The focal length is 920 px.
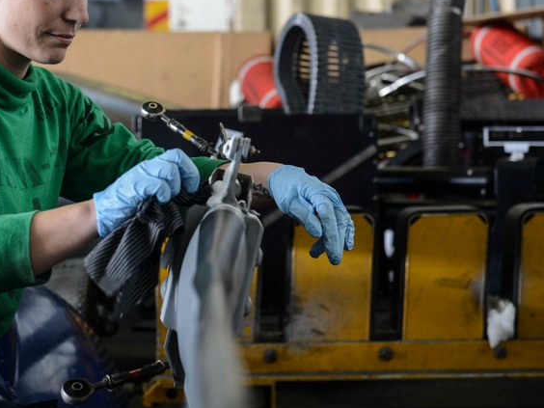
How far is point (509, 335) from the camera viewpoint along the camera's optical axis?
2816mm

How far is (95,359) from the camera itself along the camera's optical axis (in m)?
2.56

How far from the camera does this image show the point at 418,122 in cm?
380

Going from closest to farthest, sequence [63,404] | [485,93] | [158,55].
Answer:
[63,404] → [485,93] → [158,55]

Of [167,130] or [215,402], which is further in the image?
[167,130]

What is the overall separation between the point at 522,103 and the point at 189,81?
2.53 m

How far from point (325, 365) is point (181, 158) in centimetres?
167

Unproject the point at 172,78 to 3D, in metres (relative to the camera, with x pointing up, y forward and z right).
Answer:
(0.77, 5.60, -0.62)

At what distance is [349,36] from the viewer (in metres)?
3.20

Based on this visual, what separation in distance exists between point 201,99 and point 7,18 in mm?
4131

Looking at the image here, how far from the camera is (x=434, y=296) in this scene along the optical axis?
2821 millimetres

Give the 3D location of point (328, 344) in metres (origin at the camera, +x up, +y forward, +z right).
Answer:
(-0.43, 2.81, 0.17)

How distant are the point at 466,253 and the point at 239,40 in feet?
10.0

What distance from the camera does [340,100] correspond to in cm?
312

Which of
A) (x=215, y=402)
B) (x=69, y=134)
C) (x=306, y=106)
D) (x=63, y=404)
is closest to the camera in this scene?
(x=215, y=402)

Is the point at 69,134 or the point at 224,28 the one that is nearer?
the point at 69,134

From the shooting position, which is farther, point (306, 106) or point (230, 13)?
point (230, 13)

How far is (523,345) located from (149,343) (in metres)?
1.62

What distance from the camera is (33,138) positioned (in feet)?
5.20

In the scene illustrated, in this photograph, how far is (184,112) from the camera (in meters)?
2.85

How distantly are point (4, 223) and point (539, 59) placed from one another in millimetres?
3442

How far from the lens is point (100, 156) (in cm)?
177

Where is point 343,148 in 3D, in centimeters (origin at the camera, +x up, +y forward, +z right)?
(18, 288, 22)
